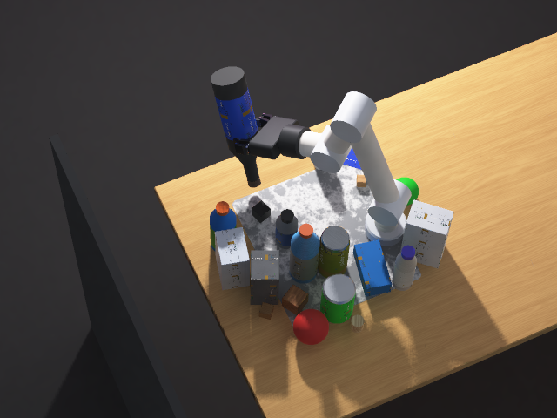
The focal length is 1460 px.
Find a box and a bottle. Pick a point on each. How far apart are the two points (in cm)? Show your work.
Box: at (232, 258), depth ≈ 319.9 cm
Bottle: at (405, 268), depth ≈ 321.4 cm
Offset across the image ≈ 38.0 cm
Depth offset = 321.4 − 319.9 = 1.5 cm
Total distance = √(offset across the image² + depth offset²) = √(38.0² + 1.5²) = 38.0 cm
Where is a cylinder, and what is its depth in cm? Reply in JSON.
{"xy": [357, 323], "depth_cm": 323.2}
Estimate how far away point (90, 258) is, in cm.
322.4
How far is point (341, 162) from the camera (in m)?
3.157
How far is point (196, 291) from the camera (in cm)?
398.7
